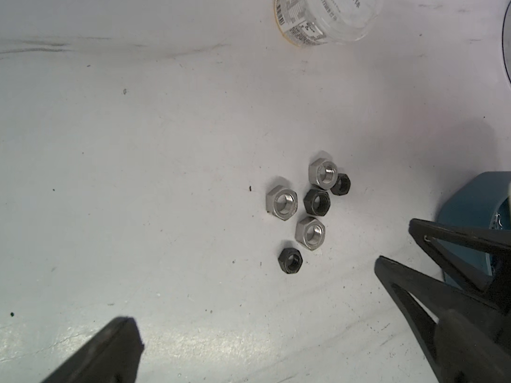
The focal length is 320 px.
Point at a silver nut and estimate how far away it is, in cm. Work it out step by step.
Position in the image: (283, 196)
Endpoints: (266, 194), (297, 209)
Span in pixels = sqrt((297 - 266)**2 + (209 - 194)**2) = 34 px
Physical span ~ 2.9 cm
Depth = focal length * physical span / span in pixels = 320 * 2.9 / 34 = 27.3 cm
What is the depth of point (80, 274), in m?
0.195
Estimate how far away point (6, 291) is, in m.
0.177
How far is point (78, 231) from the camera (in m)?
0.194
